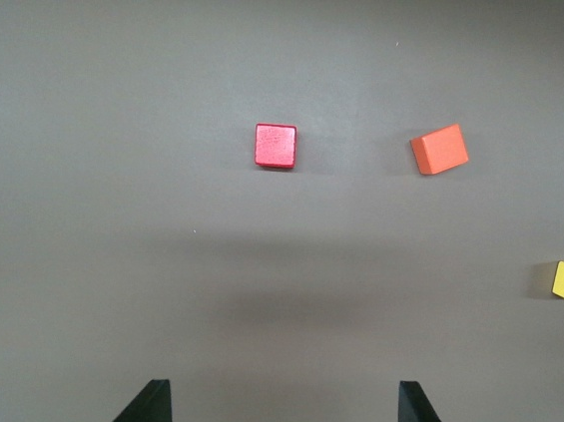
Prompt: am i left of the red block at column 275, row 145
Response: no

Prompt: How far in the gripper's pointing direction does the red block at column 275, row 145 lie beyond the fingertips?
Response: The forward distance from the fingertips along the tool axis to the red block at column 275, row 145 is 13 inches.

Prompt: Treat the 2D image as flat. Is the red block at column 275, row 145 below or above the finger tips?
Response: The red block at column 275, row 145 appears above the finger tips in the 2D image.

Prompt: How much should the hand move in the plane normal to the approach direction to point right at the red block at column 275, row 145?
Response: To center the red block at column 275, row 145 on the tool axis, the gripper moves 1 inch left and 6 inches up.

